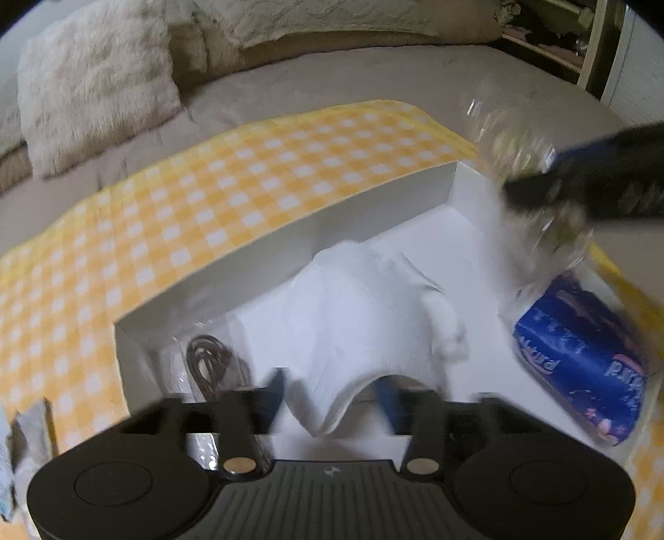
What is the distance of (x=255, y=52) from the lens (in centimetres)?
55.6

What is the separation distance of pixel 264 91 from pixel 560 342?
59.1 centimetres

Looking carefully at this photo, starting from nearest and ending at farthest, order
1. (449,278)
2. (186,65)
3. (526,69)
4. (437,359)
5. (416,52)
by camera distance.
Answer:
(437,359)
(449,278)
(186,65)
(416,52)
(526,69)

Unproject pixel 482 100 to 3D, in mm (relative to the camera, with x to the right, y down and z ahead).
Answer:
(306, -405, 476)

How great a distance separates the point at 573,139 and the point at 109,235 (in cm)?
79.8

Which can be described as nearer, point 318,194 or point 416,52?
point 318,194

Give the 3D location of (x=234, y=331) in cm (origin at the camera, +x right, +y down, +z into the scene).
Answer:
(-6.9, 2.2, 21.2)

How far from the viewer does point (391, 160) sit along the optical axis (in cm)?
33.5

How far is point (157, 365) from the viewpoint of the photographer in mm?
193

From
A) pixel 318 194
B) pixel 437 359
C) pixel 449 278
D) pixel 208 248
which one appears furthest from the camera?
pixel 318 194

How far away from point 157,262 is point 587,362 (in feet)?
1.14

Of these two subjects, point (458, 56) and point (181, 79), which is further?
point (458, 56)

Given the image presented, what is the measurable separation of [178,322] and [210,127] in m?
0.35

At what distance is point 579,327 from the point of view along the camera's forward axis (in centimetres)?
15.1

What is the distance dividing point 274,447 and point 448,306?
0.14 metres

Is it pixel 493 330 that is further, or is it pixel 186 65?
pixel 186 65

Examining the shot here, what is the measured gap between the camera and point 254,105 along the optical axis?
17.09 inches

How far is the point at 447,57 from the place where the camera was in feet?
2.13

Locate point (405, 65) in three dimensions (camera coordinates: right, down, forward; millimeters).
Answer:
(178, -563, 571)

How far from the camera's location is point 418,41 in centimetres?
70.8

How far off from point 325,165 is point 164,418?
314 millimetres

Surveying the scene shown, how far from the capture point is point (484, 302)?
0.23 metres

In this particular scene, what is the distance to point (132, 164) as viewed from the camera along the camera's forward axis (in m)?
0.36
